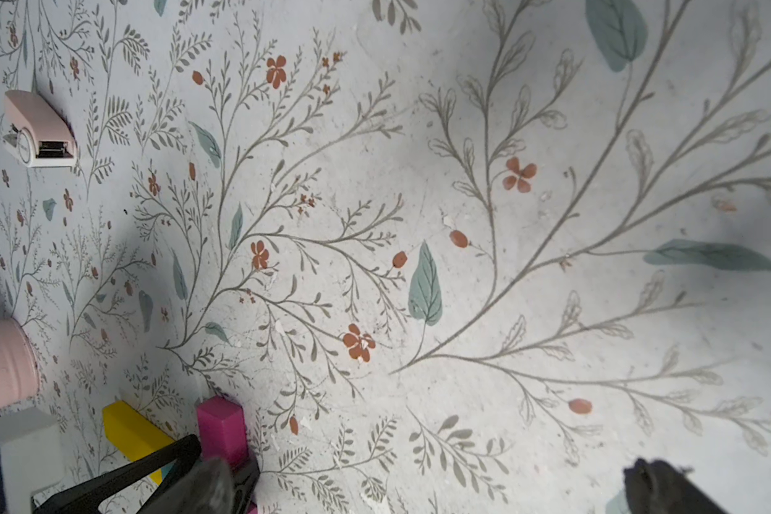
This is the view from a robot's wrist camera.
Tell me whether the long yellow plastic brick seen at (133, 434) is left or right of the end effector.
Left.

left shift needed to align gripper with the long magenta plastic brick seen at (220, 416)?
Yep.

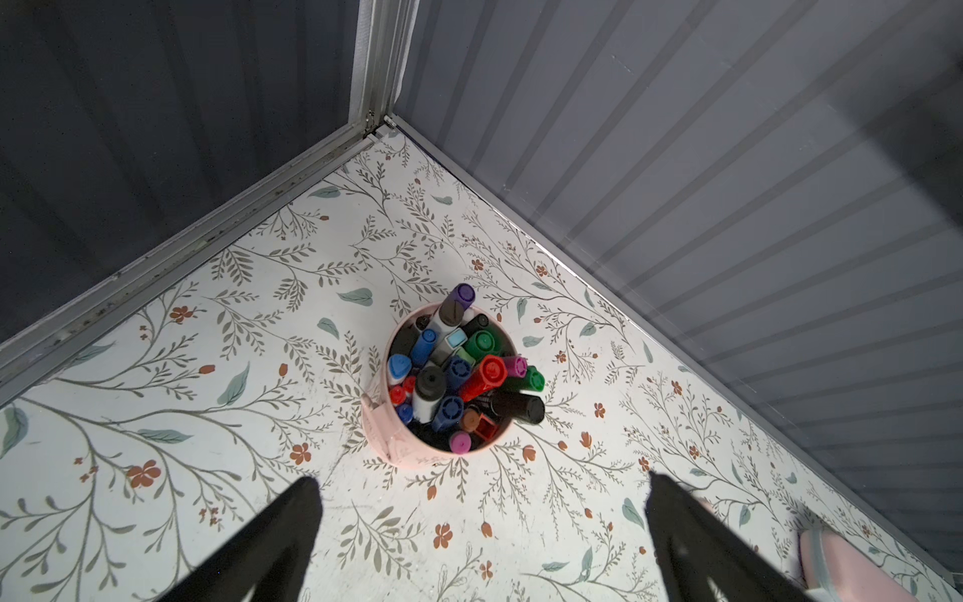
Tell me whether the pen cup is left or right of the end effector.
Left.

